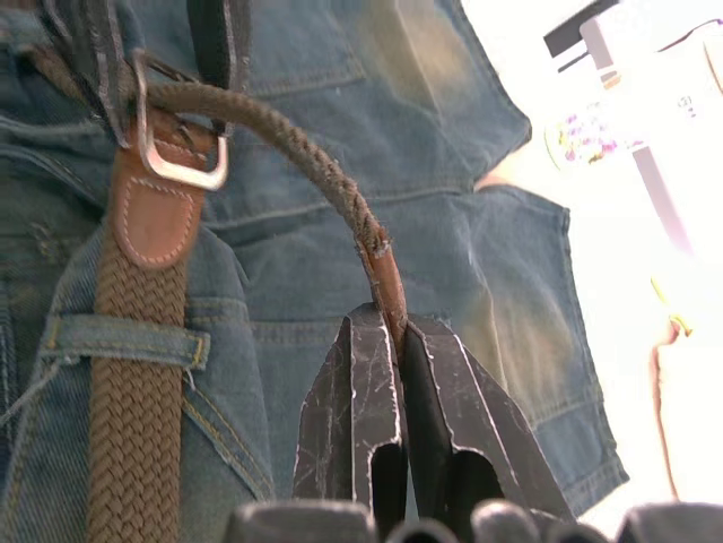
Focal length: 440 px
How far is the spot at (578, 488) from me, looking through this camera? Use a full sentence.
From the viewpoint of this photo, the spot at (578, 488) is 37.1 centimeters away.
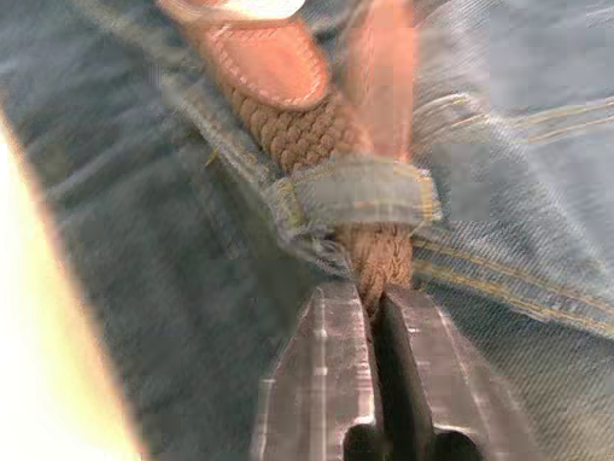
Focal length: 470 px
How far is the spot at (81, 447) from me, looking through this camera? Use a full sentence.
From the viewpoint of this photo, the spot at (81, 447) is 12.0 centimeters away.
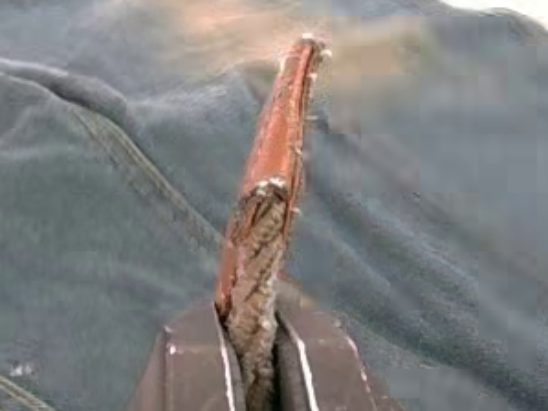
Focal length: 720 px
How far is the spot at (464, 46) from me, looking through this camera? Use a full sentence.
From the viewpoint of this photo, the spot at (464, 46) is 39.3 centimeters away.
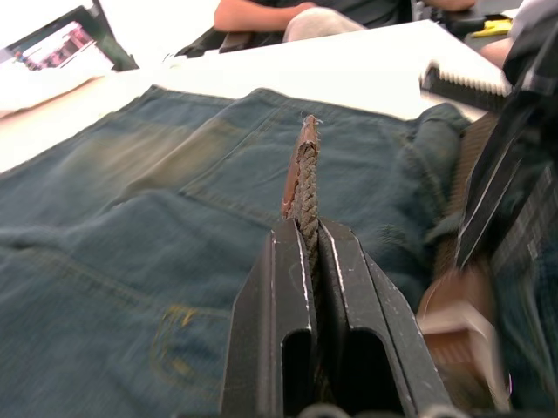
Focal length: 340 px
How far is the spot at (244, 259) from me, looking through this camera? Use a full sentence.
From the viewpoint of this photo, the spot at (244, 259) is 21.1 centimeters away.
